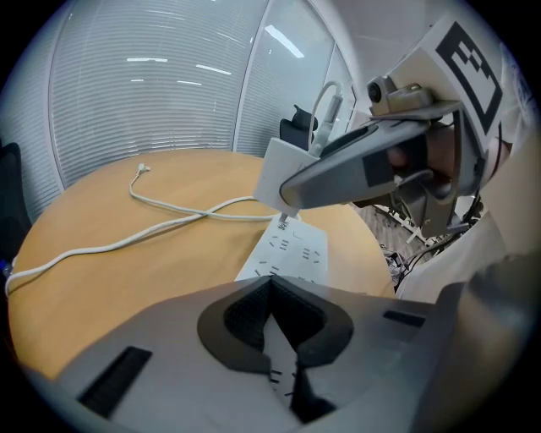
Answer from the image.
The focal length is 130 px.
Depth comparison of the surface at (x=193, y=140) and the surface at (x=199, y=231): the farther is the surface at (x=193, y=140).
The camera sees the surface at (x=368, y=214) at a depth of 228 cm.
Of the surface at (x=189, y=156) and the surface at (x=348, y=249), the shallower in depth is the surface at (x=348, y=249).
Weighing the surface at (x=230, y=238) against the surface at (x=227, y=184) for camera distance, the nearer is the surface at (x=230, y=238).
